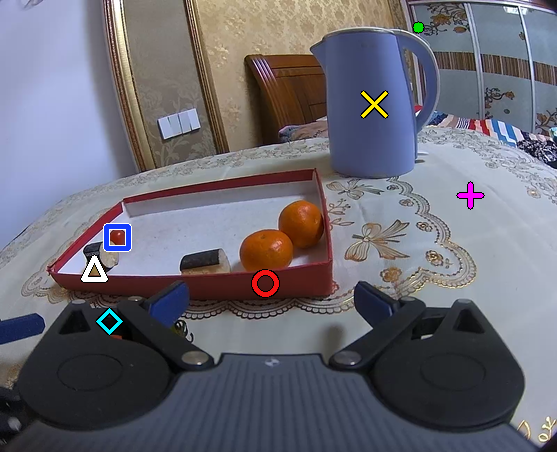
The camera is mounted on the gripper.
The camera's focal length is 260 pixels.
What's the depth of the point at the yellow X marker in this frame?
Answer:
That's 32.4 centimeters.
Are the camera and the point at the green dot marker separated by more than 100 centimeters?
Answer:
yes
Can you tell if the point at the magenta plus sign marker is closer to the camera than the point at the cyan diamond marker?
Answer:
no
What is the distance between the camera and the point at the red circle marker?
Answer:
Somewhere near 18.2 centimeters.
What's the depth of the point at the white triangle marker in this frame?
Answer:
Depth: 23.5 centimeters.
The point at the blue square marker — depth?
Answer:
The point at the blue square marker sits about 30.2 centimeters away.
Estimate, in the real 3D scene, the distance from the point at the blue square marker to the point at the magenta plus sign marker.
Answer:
About 46.9 centimeters, straight-line.
